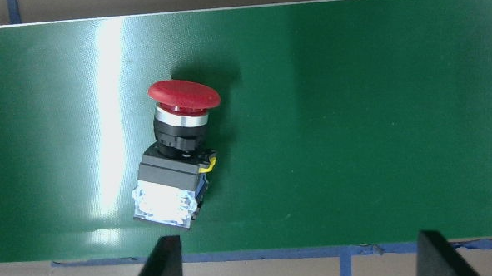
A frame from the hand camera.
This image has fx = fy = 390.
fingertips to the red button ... 5.5 cm to the left, 5.5 cm up and 4.9 cm forward
